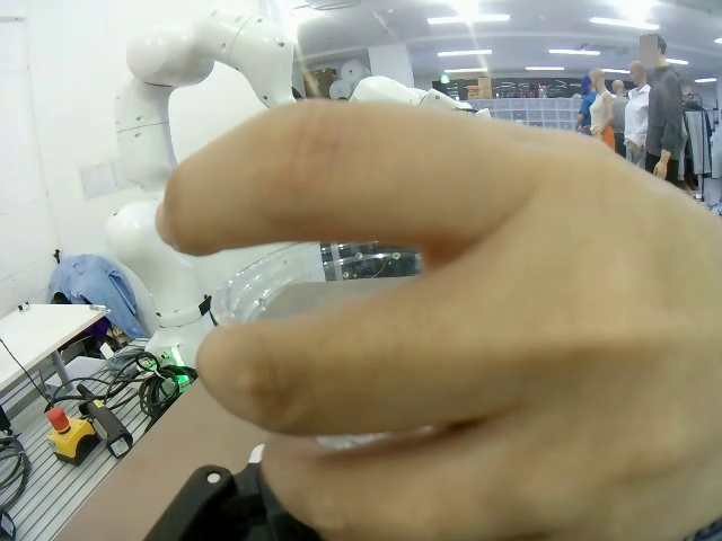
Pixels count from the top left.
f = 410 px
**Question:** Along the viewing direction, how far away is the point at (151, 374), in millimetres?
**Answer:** ~756 millimetres

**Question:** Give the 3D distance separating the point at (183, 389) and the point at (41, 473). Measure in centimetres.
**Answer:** ~35.8 centimetres

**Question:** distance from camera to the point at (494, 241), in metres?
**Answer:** ~0.068 metres

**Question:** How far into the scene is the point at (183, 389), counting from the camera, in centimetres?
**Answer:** ~75.8 centimetres

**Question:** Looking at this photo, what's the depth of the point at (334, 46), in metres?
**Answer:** ~5.000 metres

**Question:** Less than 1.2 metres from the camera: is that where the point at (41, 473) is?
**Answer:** yes

